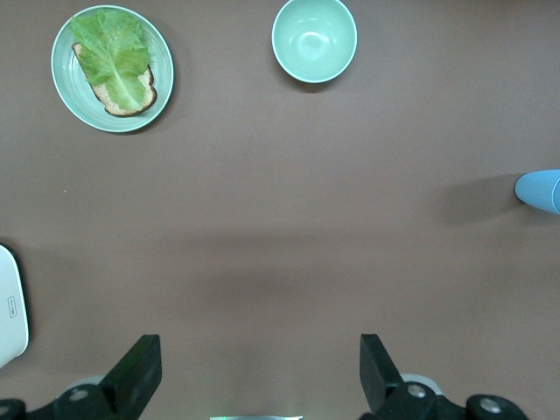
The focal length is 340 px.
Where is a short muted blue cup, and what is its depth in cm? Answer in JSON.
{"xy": [537, 188], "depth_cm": 57.8}
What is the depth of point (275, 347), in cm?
68.1
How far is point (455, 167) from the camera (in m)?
0.63
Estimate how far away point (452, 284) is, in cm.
66.7
